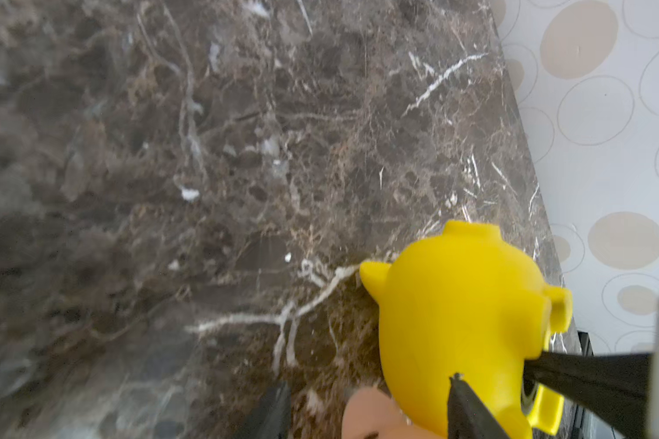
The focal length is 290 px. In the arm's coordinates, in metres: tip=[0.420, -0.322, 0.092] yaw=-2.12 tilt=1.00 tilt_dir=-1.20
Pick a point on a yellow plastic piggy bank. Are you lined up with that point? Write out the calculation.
Yellow plastic piggy bank: pixel (472, 312)
Spot straight below the gripper: (367, 395)
Offset right in the picture ≈ 0.058 m
Offset up in the picture ≈ 0.025 m
Picture right, in the arm's axes = (cos(yaw), sin(yaw)) = (cos(-2.12), sin(-2.12)) = (-0.522, -0.853)
Picture up, in the arm's axes = (-sin(yaw), cos(yaw)) = (0.853, -0.522)
Move = offset right × picture right + offset up × picture up = 0.058 × (-0.522, -0.853) + 0.025 × (0.853, -0.522) = (-0.009, -0.063) m
New position = tip + move = (0.420, -0.322) + (-0.009, -0.063) = (0.411, -0.385) m
Length of the move = √((-0.009)² + (-0.063)²) = 0.064 m
Lined up (within 0.02 m)? 0.064 ≥ 0.02, so no
